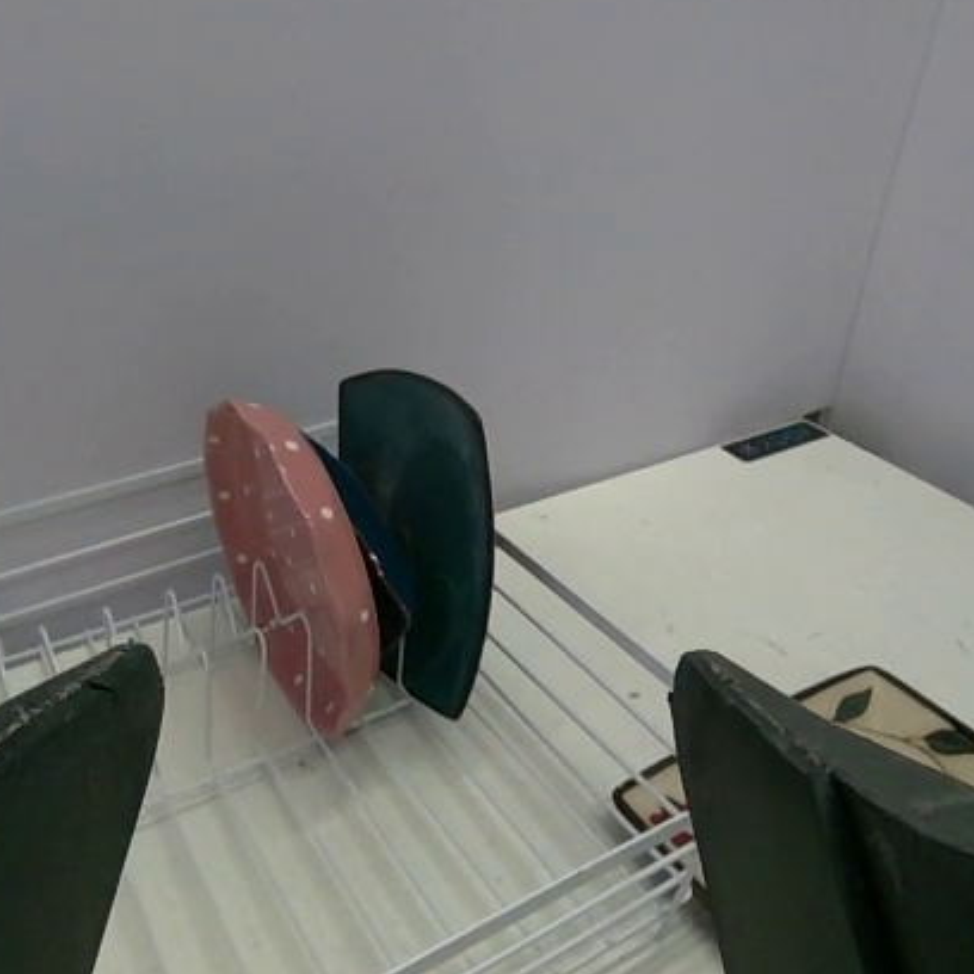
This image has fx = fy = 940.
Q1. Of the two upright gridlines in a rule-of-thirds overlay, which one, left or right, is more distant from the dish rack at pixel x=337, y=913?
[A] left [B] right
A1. B

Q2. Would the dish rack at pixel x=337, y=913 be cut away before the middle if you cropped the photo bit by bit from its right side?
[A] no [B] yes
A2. A

